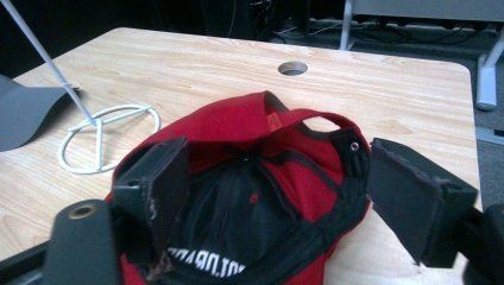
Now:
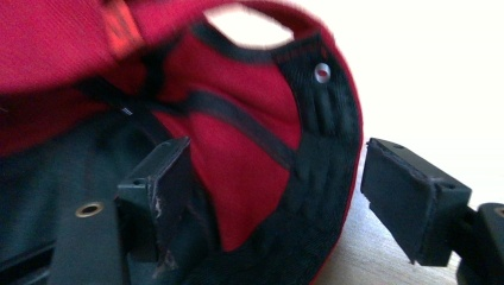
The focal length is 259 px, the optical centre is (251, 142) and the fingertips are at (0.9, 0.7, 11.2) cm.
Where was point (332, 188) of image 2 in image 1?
[359, 200]
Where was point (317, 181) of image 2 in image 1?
[352, 197]
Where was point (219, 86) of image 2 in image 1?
[301, 149]
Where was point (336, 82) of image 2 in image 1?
[362, 151]
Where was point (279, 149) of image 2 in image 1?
[332, 183]
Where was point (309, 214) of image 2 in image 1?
[346, 212]
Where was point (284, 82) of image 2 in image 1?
[334, 149]
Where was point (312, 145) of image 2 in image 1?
[349, 182]
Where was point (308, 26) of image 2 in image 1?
[348, 125]
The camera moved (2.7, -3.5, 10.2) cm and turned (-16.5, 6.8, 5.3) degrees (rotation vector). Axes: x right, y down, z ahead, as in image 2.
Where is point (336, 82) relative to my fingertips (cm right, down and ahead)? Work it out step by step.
Same point in image 1: (362, 151)
Lens distortion: small, but the shift is too small to rely on once the turn is undone
Depth by eye ≈ 9.9 cm
Right of the camera = (x − centre x) × depth / focal length = (336 − 251) × 9.9 / 259 = 3.2 cm
Down from the camera = (y − centre y) × depth / focal length = (82 − 142) × 9.9 / 259 = -2.3 cm
From the fingertips = (right, down, depth) − fingertips = (3.2, -2.3, 9.9) − (0.9, 0.7, 11.2) = (2.3, -3.0, -1.3) cm
Between the fingers? no
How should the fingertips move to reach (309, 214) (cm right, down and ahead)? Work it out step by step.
Same point in image 1: (346, 212)
Lens distortion: small
Corrected for the turn = (346, 212) rotated by (16.5, -6.8, -5.3) degrees = (312, 128)
Disparity in y = 128 − 214 = -86 px
Pixels from centre = 128 − 142 = -14 px
Depth = (focal length × move down − pixels from centre × move ahead) / disparity = (259 × (-3.5) − (-14) × 10.2) / (-86) = (-906.5 − (-142.8)) / (-86) = -763.7 / (-86) = 8.9 cm
Right of the camera = (x − centre x) × depth / focal length = (309 − 251) × 8.9 / 259 = 2.0 cm
Down from the camera = (y − centre y) × depth / focal length = (214 − 142) × 8.9 / 259 = 2.5 cm
From the fingertips = (right, down, depth) − fingertips = (2.0, 2.5, 8.9) − (0.9, 0.7, 11.2) = (1.1, 1.8, -2.3) cm
Between the fingers? maybe
